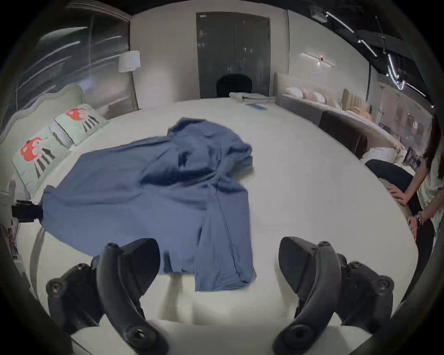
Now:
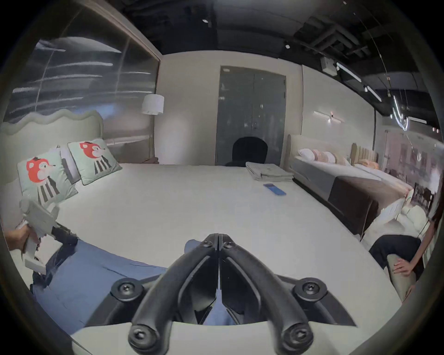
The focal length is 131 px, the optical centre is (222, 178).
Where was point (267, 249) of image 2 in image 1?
[247, 133]
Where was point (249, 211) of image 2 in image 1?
[230, 116]
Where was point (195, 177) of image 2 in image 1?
[179, 107]
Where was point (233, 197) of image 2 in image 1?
[215, 111]
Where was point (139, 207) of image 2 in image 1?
[129, 133]
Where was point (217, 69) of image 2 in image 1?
[193, 16]
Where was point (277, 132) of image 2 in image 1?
[262, 71]
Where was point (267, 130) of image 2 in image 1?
[252, 70]
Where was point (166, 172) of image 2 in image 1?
[152, 111]
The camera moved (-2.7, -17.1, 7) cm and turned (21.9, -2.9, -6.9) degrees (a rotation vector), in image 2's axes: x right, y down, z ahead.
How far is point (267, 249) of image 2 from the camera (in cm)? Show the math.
Same point in image 1: (247, 133)
Lens distortion: too large to triangulate
Depth ~ 31.2 cm
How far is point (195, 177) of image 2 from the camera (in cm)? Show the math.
Same point in image 1: (179, 107)
Lens distortion: too large to triangulate
Depth ~ 85.5 cm
